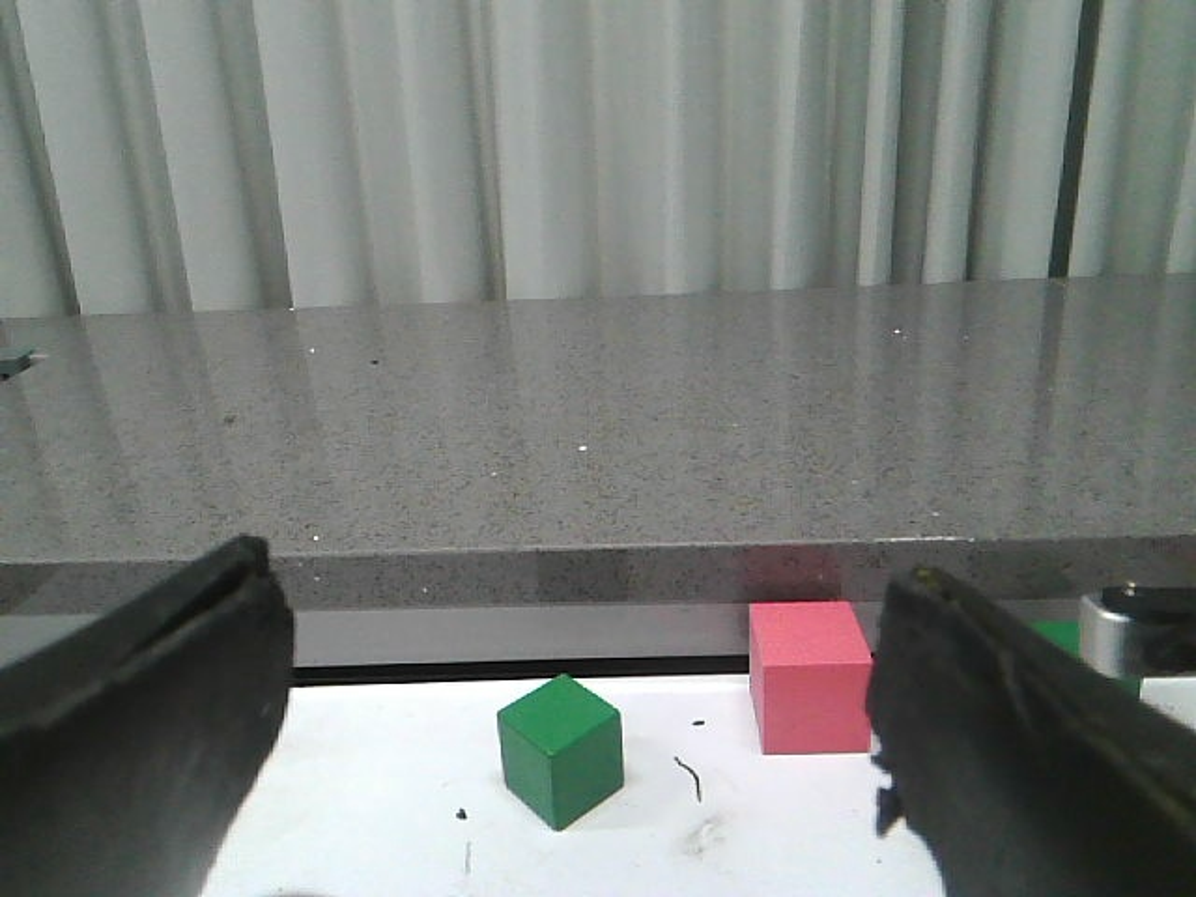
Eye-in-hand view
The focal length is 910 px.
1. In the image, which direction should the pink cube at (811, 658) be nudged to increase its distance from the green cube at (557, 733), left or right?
Right
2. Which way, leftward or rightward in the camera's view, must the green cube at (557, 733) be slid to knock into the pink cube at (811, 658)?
Rightward
